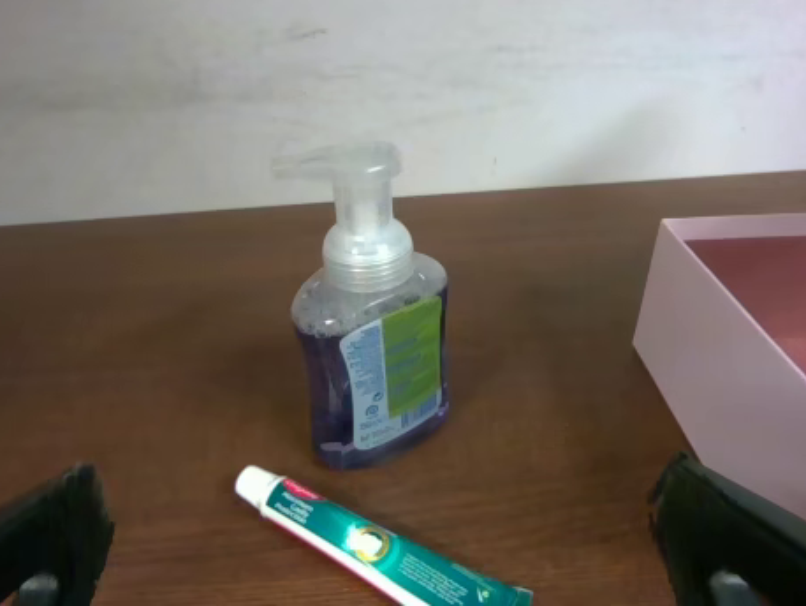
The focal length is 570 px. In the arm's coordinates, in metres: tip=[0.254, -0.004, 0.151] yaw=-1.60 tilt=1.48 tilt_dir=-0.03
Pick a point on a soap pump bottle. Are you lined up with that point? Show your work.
Soap pump bottle: pixel (372, 300)
Where the gripper would land if lowered straight down: below the image
Offset right in the image ~ -0.009 m
Offset up in the image ~ 0.152 m
Image right, in the arm's axes = (cos(yaw), sin(yaw)) = (cos(-1.60), sin(-1.60)) = (-0.029, -1.000)
Image up, in the arm's axes = (-sin(yaw), cos(yaw)) = (1.000, -0.029)
Move = offset right * image right + offset up * image up = -0.009 * (-0.029, -1.000) + 0.152 * (1.000, -0.029) = (0.152, 0.005) m
Goal = tip + move = (0.254, -0.004) + (0.152, 0.005) = (0.406, 0.001) m
Distance to move = sqrt(0.152**2 + 0.005**2) = 0.152 m
Lined up (within 0.02 m)? 0.152 >= 0.02, so no
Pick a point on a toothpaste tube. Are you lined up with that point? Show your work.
Toothpaste tube: pixel (382, 561)
Where the gripper would land if lowered straight down: below the image
Offset right in the image ~ -0.008 m
Offset up in the image ~ 0.085 m
Image right, in the arm's axes = (cos(yaw), sin(yaw)) = (cos(-1.60), sin(-1.60)) = (-0.029, -1.000)
Image up, in the arm's axes = (-sin(yaw), cos(yaw)) = (1.000, -0.029)
Move = offset right * image right + offset up * image up = -0.008 * (-0.029, -1.000) + 0.085 * (1.000, -0.029) = (0.085, 0.006) m
Goal = tip + move = (0.254, -0.004) + (0.085, 0.006) = (0.339, 0.002) m
Distance to move = sqrt(0.085**2 + 0.006**2) = 0.085 m
Lined up (within 0.02 m)? 0.085 >= 0.02, so no
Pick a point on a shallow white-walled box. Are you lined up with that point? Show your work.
Shallow white-walled box: pixel (794, 326)
Where the gripper would land if lowered straight down: below the image
Offset right in the image ~ 0.261 m
Offset up in the image ~ 0.242 m
Image right, in the arm's axes = (cos(yaw), sin(yaw)) = (cos(-1.60), sin(-1.60)) = (-0.029, -1.000)
Image up, in the arm's axes = (-sin(yaw), cos(yaw)) = (1.000, -0.029)
Move = offset right * image right + offset up * image up = 0.261 * (-0.029, -1.000) + 0.242 * (1.000, -0.029) = (0.234, -0.268) m
Goal = tip + move = (0.254, -0.004) + (0.234, -0.268) = (0.488, -0.272) m
Distance to move = sqrt(0.234**2 + (-0.268)**2) = 0.356 m
Lined up (within 0.02 m)? 0.356 >= 0.02, so no
